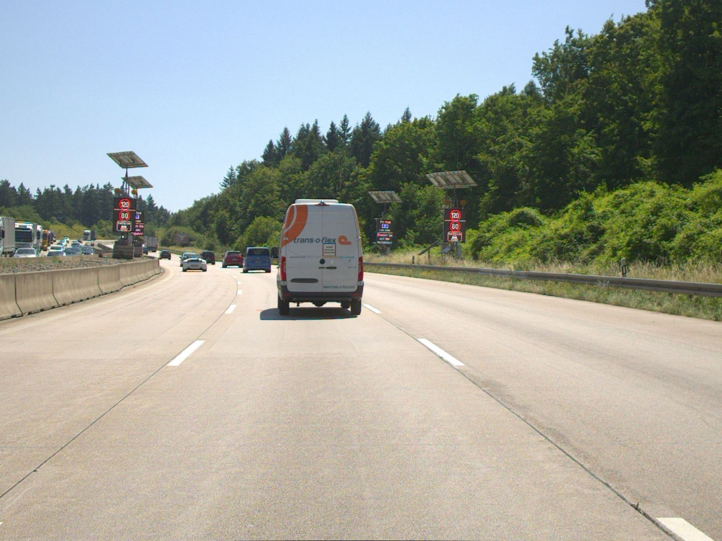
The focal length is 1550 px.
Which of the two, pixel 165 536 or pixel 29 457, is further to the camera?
pixel 29 457

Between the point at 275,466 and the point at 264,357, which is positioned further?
the point at 264,357

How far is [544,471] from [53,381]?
887cm

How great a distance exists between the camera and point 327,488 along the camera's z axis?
32.1 feet

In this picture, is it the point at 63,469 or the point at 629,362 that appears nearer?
the point at 63,469

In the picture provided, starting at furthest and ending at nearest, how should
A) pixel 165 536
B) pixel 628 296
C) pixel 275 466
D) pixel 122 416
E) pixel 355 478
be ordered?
1. pixel 628 296
2. pixel 122 416
3. pixel 275 466
4. pixel 355 478
5. pixel 165 536

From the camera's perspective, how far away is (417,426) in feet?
43.9

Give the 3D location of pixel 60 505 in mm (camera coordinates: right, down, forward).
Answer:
(-1822, 1414, 9352)

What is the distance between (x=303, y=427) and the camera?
13.3 metres

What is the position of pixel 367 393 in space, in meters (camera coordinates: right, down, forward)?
(0.06, 1.31, 16.51)

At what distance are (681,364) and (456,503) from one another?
11705 mm

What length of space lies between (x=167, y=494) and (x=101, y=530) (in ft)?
4.26

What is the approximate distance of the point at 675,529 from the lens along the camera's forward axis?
8451 mm

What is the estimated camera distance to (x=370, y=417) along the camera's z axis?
14.1m

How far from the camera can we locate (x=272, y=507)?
920cm

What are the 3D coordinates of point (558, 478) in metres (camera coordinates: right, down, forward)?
(1.32, 1.38, 10.34)

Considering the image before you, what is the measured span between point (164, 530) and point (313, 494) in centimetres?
149

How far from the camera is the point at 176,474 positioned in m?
10.6

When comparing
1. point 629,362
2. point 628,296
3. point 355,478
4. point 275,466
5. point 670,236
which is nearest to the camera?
point 355,478

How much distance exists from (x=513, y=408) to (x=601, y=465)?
3.85 meters

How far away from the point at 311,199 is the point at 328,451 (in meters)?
26.3

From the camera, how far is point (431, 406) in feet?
49.5

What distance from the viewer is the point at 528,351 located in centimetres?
2331
